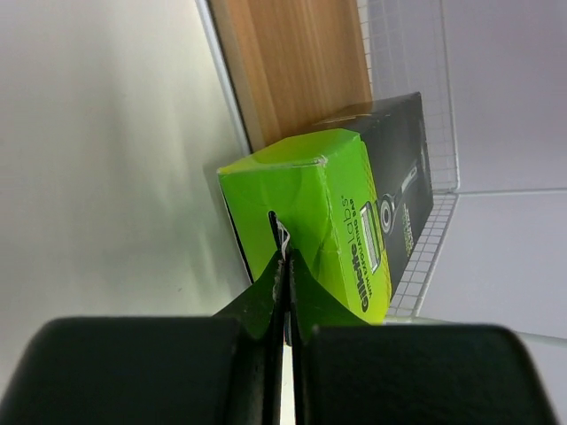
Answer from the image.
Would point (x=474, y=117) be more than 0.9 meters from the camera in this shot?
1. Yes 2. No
2
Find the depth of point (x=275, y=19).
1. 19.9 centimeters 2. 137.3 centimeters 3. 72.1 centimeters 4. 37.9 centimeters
1
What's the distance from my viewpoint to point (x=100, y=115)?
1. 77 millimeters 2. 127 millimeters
2
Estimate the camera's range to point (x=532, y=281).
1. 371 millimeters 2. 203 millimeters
1
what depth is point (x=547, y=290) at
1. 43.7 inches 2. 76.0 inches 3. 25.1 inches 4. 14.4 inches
4
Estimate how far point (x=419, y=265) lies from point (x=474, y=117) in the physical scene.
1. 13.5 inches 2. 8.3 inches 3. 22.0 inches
2
